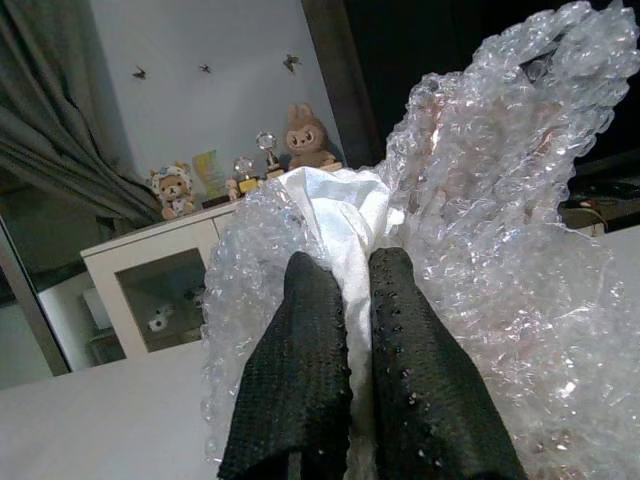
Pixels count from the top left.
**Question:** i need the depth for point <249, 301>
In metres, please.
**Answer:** 0.117

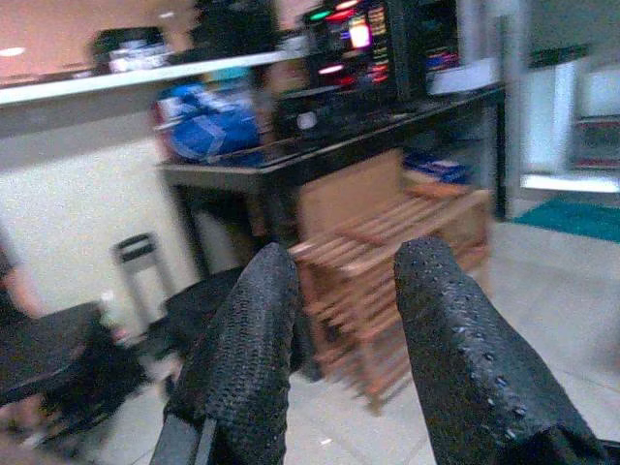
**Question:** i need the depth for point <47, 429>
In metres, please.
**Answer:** 1.058

